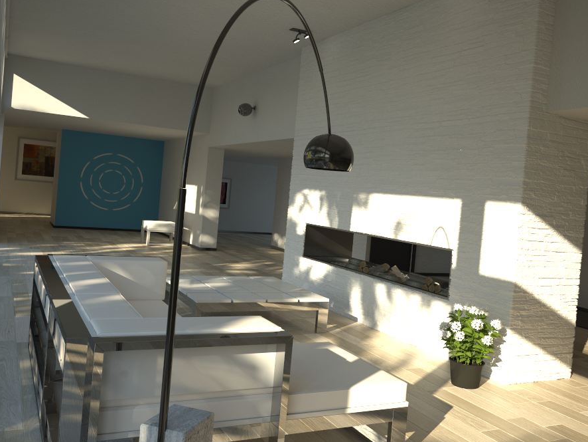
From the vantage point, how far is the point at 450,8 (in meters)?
4.87

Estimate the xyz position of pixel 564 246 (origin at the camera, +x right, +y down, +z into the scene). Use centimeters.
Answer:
(200, 19, 433)

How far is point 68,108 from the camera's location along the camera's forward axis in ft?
32.5

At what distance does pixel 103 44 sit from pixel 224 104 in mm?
2645

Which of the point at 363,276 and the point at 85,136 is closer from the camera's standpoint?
the point at 363,276

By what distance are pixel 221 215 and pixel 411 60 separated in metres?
11.2

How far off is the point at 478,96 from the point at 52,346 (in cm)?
347

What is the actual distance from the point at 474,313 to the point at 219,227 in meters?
12.5

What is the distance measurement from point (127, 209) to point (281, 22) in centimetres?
862

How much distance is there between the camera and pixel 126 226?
1388 cm

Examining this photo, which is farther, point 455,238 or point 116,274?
point 455,238

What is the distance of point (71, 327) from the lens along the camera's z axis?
2260 mm

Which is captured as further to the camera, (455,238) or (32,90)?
(32,90)

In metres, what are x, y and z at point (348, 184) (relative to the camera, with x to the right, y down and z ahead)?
(0.58, -0.39, 6.18)

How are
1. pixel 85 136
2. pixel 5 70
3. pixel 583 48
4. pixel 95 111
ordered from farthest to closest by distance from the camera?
pixel 85 136, pixel 95 111, pixel 5 70, pixel 583 48

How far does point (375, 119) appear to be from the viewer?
579 cm

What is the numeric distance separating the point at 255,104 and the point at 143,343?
7267 mm

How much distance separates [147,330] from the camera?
226 centimetres

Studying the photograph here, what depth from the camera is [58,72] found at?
9.81 meters

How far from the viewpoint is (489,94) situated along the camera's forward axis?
443 centimetres

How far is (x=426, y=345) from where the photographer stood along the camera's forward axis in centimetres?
493

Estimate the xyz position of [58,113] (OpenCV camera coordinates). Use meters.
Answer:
(-3.94, -1.80, 9.86)

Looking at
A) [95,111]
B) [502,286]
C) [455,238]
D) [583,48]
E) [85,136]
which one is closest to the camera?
[583,48]
